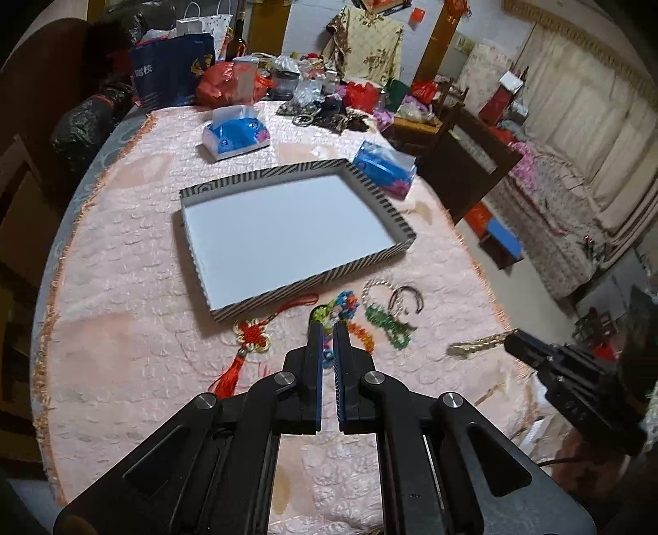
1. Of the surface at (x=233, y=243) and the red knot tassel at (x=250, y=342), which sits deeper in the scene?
The surface at (x=233, y=243).
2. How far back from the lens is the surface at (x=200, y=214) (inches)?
14.6 inches.
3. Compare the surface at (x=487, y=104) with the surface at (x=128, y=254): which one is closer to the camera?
The surface at (x=128, y=254).
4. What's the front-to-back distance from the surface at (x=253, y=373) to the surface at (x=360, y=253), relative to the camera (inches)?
5.2 inches.
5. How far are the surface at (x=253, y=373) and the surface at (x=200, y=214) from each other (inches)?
10.3 inches.
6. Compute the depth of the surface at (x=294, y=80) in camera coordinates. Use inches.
25.0 inches.
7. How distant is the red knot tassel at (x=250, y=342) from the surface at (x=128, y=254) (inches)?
9.4 inches.
